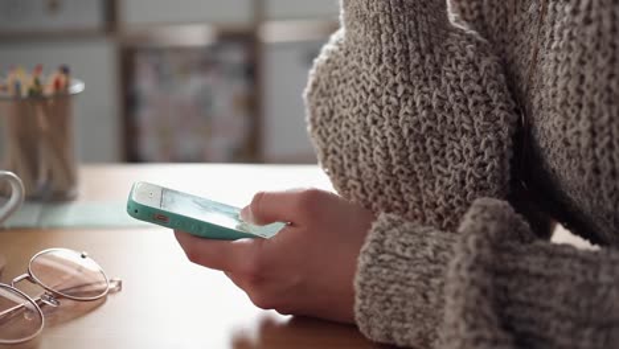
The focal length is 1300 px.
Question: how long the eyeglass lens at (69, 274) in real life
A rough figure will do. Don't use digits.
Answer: Fifty-five millimetres

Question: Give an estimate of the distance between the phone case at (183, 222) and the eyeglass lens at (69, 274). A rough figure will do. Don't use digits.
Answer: Ninety-nine millimetres

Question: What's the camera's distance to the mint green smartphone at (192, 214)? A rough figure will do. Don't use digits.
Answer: Eight hundred fifty-one millimetres

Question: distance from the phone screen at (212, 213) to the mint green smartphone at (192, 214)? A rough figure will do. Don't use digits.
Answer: Twenty-one millimetres

